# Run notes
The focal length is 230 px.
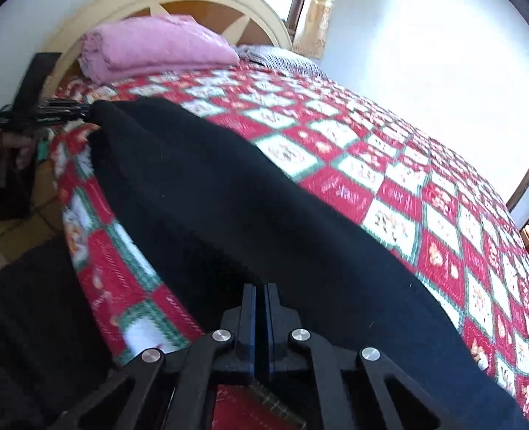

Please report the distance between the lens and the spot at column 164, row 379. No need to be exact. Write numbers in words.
six centimetres
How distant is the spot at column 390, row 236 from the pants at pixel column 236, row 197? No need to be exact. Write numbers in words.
eighteen centimetres
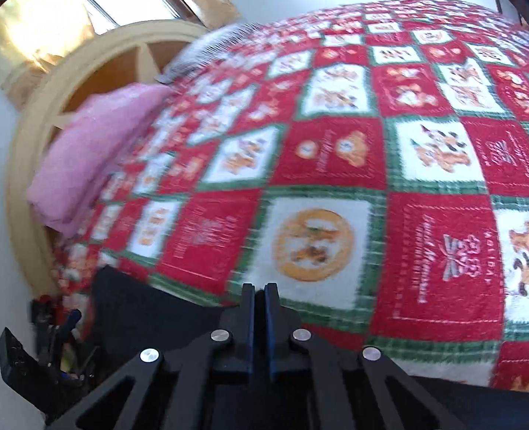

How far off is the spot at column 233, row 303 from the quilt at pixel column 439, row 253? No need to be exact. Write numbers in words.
fourteen centimetres
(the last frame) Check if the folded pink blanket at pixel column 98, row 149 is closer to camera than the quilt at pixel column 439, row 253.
no
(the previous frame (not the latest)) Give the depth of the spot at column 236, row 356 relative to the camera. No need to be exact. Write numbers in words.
seven centimetres
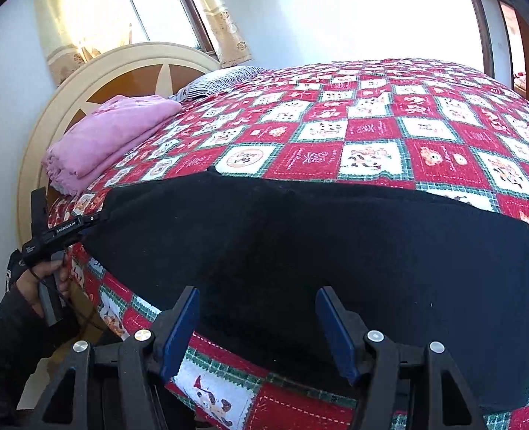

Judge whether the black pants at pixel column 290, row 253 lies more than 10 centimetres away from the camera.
yes
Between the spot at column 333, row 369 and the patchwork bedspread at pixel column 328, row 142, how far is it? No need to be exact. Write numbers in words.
twenty-seven centimetres
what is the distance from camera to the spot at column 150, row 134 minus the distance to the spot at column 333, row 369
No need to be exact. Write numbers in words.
sixty-five centimetres
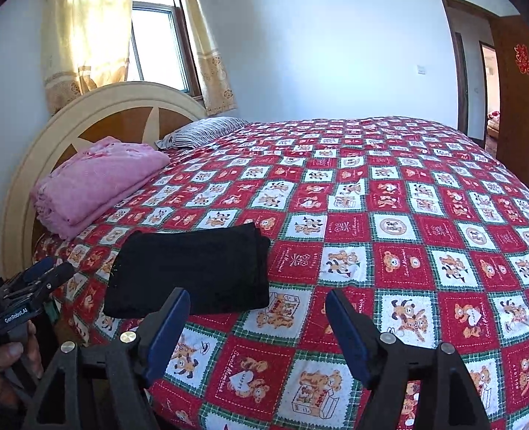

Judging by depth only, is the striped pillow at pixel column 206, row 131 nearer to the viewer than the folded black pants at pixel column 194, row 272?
no
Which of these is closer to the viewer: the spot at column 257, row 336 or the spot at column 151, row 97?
the spot at column 257, row 336
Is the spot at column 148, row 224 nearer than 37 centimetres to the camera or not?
no
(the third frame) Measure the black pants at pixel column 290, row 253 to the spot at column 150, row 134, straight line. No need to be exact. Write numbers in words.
eighty-three centimetres
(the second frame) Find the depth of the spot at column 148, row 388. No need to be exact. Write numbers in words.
four centimetres
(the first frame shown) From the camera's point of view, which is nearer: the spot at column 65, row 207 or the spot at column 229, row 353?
the spot at column 229, row 353
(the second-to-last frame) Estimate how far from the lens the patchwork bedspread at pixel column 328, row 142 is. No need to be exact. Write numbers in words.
twenty-nine centimetres
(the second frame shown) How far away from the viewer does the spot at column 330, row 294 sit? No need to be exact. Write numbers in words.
twelve centimetres
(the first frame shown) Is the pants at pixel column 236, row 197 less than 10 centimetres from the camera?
no
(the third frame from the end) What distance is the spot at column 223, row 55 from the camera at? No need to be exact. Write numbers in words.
seventy-five centimetres
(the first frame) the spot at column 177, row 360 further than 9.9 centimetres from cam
no
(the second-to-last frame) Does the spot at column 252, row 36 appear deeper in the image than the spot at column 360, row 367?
yes
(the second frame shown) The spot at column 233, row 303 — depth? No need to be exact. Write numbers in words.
fifteen centimetres
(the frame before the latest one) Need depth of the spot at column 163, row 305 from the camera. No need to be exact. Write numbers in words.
nineteen centimetres
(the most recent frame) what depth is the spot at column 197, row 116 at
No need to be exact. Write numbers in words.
one hundred sixty-eight centimetres
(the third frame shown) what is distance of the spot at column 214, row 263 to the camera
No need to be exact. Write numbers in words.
eighteen centimetres
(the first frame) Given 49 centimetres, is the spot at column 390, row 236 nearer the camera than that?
yes
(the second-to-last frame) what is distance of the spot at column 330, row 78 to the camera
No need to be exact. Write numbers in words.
sixty-six centimetres
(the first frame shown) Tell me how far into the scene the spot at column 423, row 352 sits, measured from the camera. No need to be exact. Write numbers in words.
thirteen centimetres
